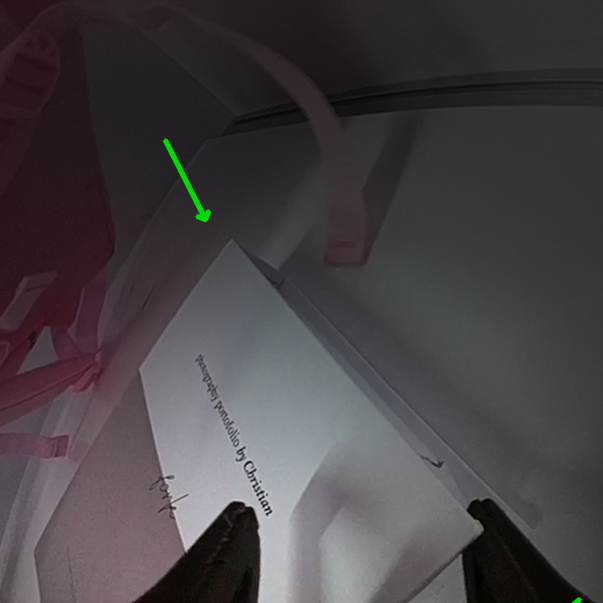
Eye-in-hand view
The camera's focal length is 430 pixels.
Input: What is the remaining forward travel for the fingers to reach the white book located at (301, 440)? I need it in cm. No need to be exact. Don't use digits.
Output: Three centimetres
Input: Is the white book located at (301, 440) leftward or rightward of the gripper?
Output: Left
